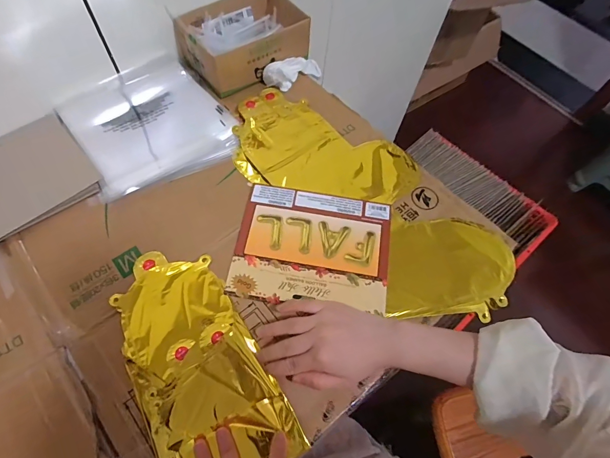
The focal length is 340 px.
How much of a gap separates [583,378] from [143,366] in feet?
1.390

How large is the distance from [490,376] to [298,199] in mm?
295

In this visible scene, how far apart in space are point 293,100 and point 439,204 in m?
0.278

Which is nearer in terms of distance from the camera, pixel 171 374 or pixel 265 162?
pixel 171 374

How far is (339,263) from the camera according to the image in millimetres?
431

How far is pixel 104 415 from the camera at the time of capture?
332mm

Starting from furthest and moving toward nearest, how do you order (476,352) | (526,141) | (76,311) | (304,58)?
(526,141) > (304,58) > (76,311) > (476,352)

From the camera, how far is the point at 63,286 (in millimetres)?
392

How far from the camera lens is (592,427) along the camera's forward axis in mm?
283

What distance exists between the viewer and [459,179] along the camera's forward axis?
33.53 inches

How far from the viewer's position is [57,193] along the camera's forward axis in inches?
20.87

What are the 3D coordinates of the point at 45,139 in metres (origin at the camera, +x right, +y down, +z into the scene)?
(-0.401, -0.138, 0.520)

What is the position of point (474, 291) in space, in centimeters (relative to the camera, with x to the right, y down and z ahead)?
(21.0, 7.9, 43.8)

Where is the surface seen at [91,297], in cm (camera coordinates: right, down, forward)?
(-25.1, 8.1, 38.7)

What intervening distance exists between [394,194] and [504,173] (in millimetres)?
1610

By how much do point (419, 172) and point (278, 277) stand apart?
0.267m

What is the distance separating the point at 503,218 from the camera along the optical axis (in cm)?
81.3

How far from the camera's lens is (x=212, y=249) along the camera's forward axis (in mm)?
436

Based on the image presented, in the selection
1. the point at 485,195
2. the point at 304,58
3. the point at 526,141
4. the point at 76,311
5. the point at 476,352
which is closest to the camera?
the point at 476,352

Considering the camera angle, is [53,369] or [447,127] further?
[447,127]

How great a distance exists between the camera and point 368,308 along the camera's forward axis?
0.410 meters

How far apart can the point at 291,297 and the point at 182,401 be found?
162 mm

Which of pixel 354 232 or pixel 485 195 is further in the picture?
pixel 485 195
